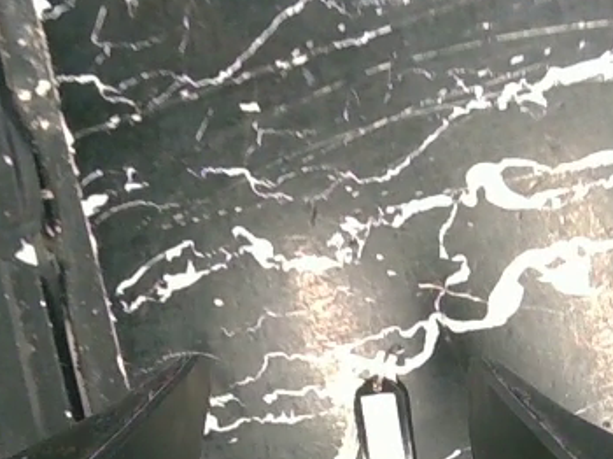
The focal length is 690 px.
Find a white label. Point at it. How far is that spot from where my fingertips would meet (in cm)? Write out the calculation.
Where the fingertips would meet: at (335, 373), depth ≈ 14.9 cm
White label: at (382, 430), depth ≈ 28.5 cm
Ahead = object depth - fingertip depth = 28.5 - 14.9 = 13.6 cm
Right of the fingertips ≈ 1.8 cm
Down from the fingertips ≈ 4.2 cm
Total distance = sqrt(ahead^2 + right^2 + down^2) = sqrt(13.6^2 + 1.8^2 + 4.2^2) = 14.3 cm
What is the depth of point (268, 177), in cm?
30.0
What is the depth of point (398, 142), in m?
0.288
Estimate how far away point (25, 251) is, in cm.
33.1
